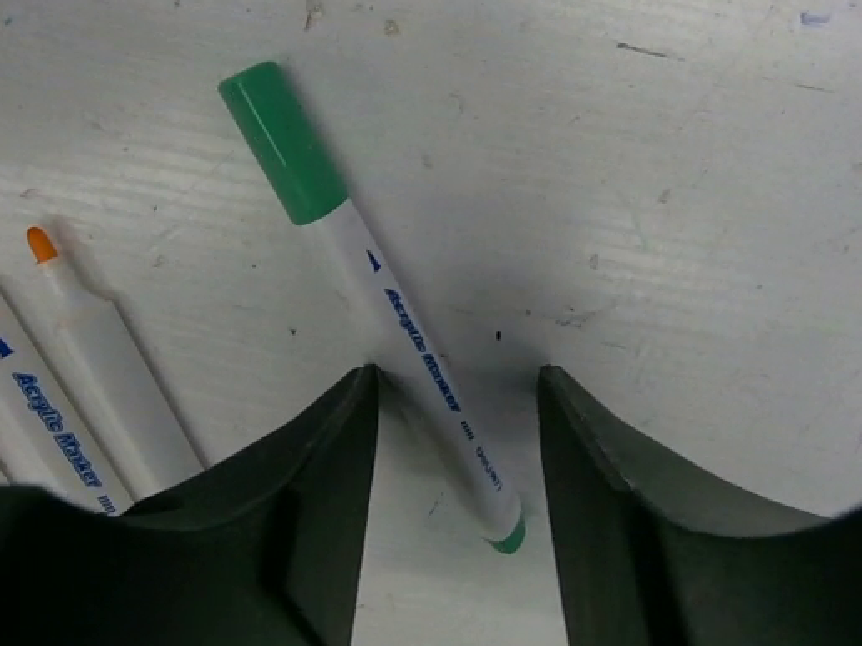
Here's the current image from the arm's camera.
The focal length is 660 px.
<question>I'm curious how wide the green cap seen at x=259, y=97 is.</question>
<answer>About 0.5 in.</answer>
